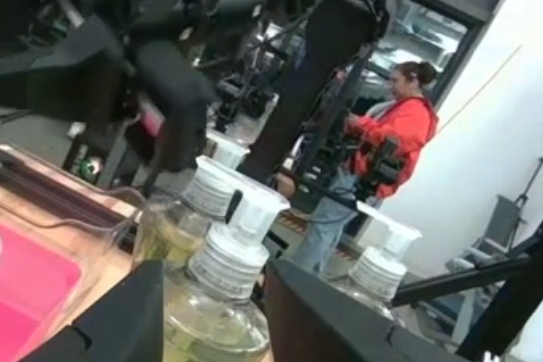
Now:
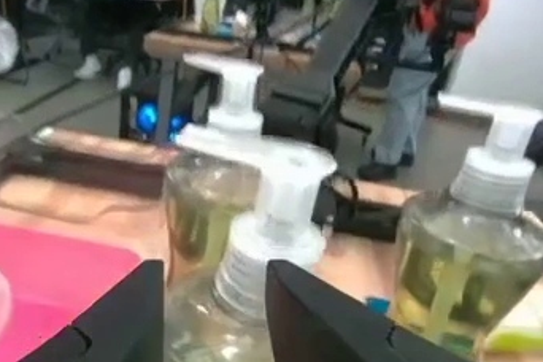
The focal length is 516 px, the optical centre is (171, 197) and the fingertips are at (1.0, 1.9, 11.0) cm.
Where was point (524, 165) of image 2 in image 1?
[399, 266]
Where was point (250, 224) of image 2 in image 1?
[223, 230]
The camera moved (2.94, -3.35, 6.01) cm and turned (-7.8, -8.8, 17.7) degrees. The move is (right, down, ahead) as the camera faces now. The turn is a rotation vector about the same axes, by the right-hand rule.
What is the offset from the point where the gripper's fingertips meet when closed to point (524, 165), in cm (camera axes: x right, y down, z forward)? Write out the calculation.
In image 1: (399, 266)
Lens distortion: small
With the camera's turn undone = (399, 266) rotated by (7.8, 8.8, -17.7) degrees = (501, 108)
Parallax in y = 108 - 165 = -57 px
Pixels from centre = 108 - 197 = -89 px
Depth = (focal length × move down - pixels from centre × move ahead) / parallax = (516 × (-3.35) - (-89) × 6.01) / (-57) = (-1728.6 - (-534.89)) / (-57) = -1193.71 / (-57) = 20.9 cm
Right of the camera ≈ 14.5 cm
Down from the camera ≈ -1.3 cm
From the fingertips = (right, down, depth) - fingertips = (14.5, -1.3, 20.9) - (1.0, 1.9, 11.0) = (13.5, -3.2, 9.9) cm
Would the fingertips close on that exact spot? no
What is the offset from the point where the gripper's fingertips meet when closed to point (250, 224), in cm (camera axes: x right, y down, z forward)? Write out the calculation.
In image 1: (223, 230)
Lens distortion: small
With the camera's turn undone = (223, 230) rotated by (7.8, 8.8, -17.7) degrees = (301, 130)
Parallax in y = 130 - 224 = -94 px
Pixels from centre = 130 - 197 = -67 px
Depth = (focal length × move down - pixels from centre × move ahead) / parallax = (516 × (-3.35) - (-67) × 6.01) / (-94) = (-1728.6 - (-402.67)) / (-94) = -1325.93 / (-94) = 14.1 cm
Right of the camera = (x - centre x) × depth / focal length = (250 - 171) × 14.1 / 516 = 2.2 cm
Down from the camera = (y - centre y) × depth / focal length = (224 - 197) × 14.1 / 516 = 0.7 cm
From the fingertips = (right, down, depth) - fingertips = (2.2, 0.7, 14.1) - (1.0, 1.9, 11.0) = (1.2, -1.2, 3.1) cm
Would the fingertips close on that exact spot? no
